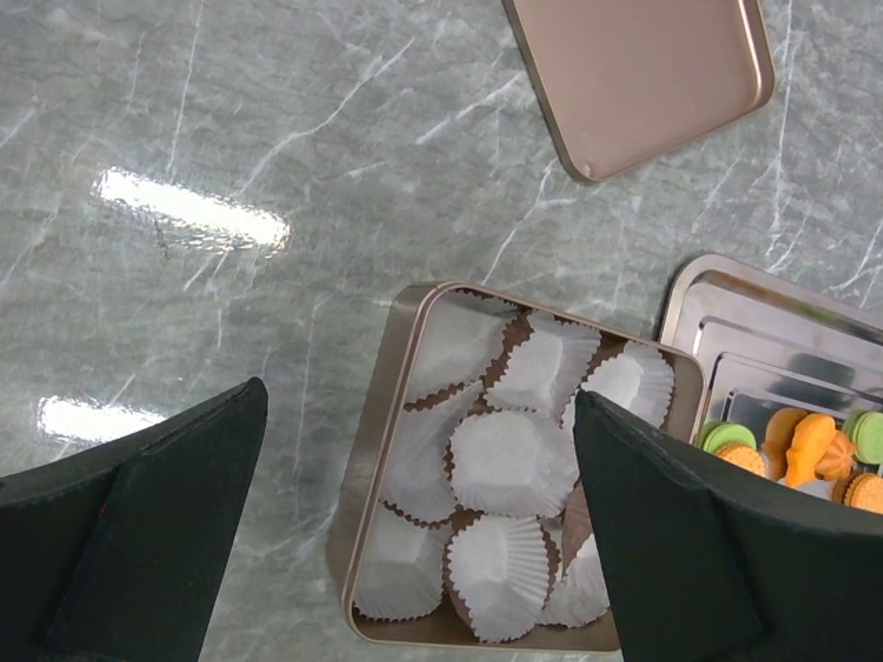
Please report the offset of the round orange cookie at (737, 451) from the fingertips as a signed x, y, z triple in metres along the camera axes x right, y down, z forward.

(0.221, 0.067, 0.238)

